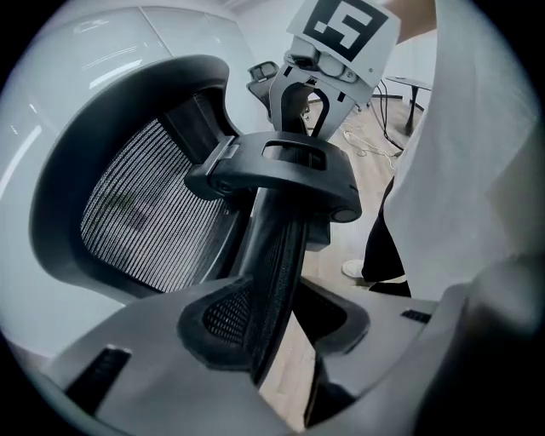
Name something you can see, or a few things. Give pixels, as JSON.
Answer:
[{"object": "headrest", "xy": [281, 171]}]

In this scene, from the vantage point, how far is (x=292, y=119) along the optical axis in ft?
0.57

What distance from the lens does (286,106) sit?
0.504ft

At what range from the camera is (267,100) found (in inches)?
44.44
